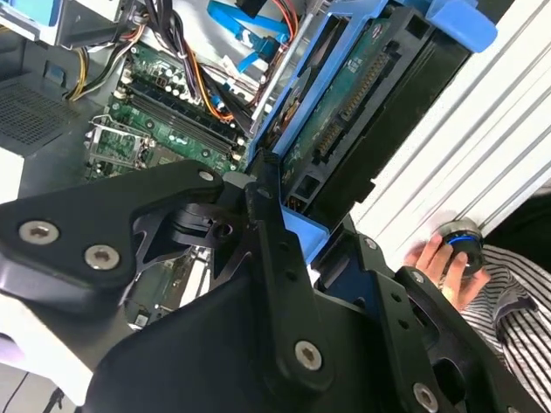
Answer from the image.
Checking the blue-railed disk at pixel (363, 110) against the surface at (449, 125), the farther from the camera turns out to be the surface at (449, 125).
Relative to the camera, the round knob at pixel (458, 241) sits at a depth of 479mm.
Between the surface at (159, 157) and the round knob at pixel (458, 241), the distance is 421mm.
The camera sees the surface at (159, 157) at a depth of 442mm.
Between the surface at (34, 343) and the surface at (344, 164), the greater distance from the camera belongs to the surface at (344, 164).
